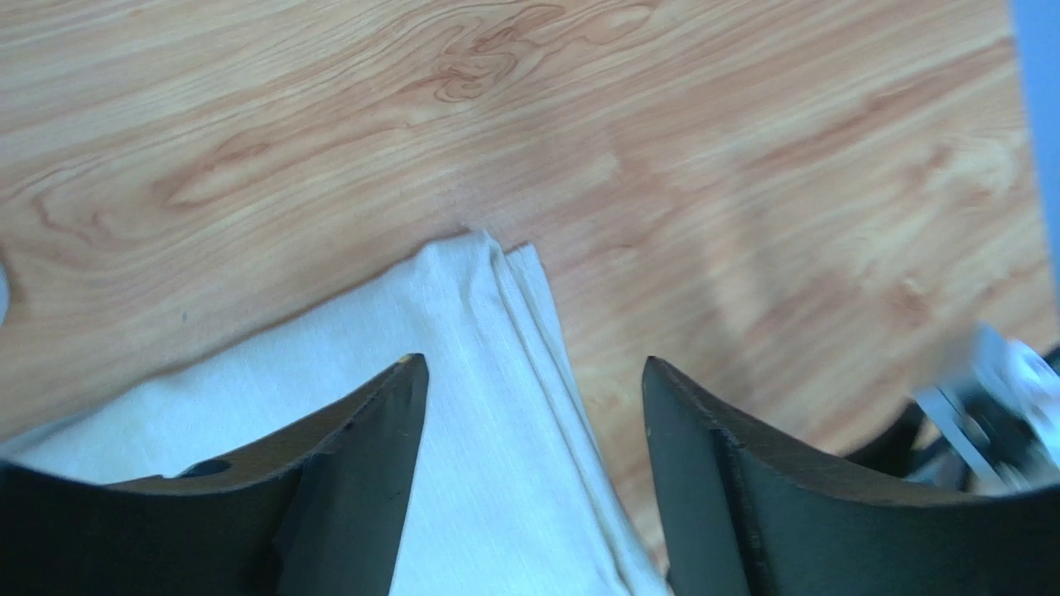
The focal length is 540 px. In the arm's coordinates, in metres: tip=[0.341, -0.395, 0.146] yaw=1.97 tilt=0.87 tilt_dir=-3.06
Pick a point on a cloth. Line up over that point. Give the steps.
Cloth: pixel (517, 524)
Spot straight below the gripper: (447, 325)
Gap right in the image ≈ 0.039 m
Gap up in the image ≈ -0.113 m
Image right, in the arm's axes = (cos(yaw), sin(yaw)) = (cos(1.97), sin(1.97)) = (-0.389, 0.921)
Image up, in the arm's axes = (-sin(yaw), cos(yaw)) = (-0.921, -0.389)
Move = gap right * image right + gap up * image up = 0.039 * (-0.389, 0.921) + (-0.113) * (-0.921, -0.389) = (0.089, 0.080) m
Goal = tip + move = (0.341, -0.395) + (0.089, 0.080) = (0.430, -0.315) m
Distance to move = sqrt(0.089^2 + 0.080^2) = 0.120 m
Lined up to begin with (within 0.02 m)? 0.120 >= 0.02, so no
